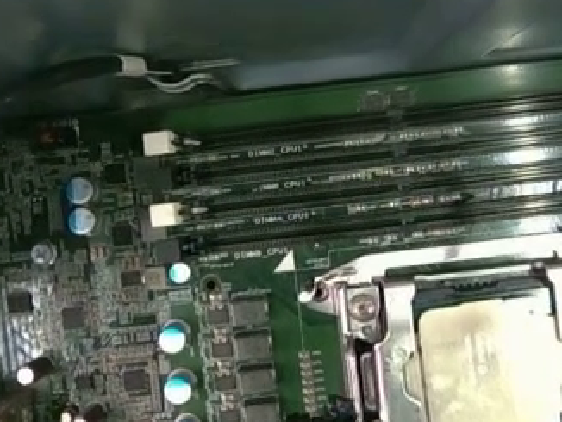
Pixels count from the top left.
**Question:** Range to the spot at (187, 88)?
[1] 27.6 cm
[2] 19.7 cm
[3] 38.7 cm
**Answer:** [2] 19.7 cm

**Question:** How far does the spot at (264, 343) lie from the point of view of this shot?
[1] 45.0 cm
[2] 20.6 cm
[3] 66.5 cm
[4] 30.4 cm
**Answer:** [2] 20.6 cm

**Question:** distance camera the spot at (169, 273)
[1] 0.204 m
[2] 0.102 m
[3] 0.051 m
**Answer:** [1] 0.204 m

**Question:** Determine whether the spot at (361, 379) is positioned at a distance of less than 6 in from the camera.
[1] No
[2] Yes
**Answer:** [1] No

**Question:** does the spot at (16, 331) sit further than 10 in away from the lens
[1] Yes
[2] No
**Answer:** [2] No

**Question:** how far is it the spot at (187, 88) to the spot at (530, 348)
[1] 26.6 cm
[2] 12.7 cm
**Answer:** [2] 12.7 cm

